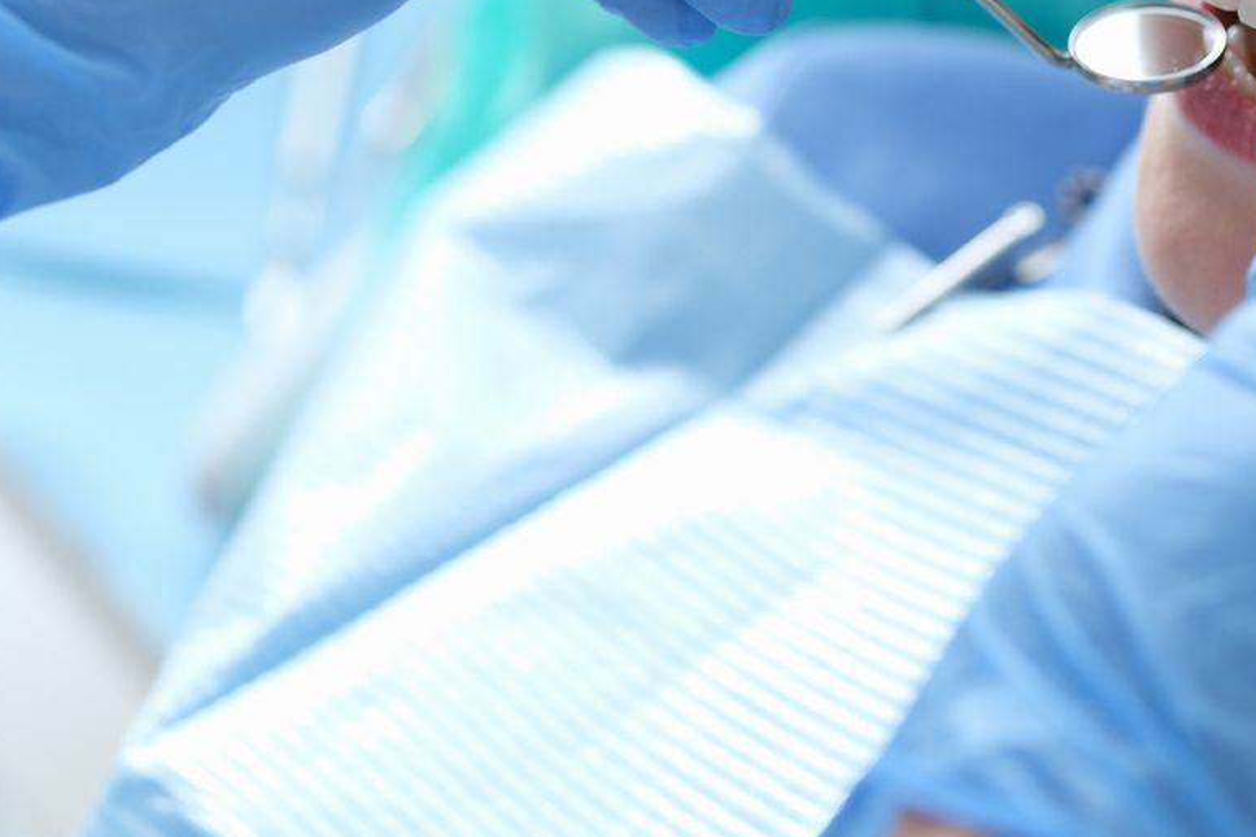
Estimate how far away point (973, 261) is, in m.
0.86
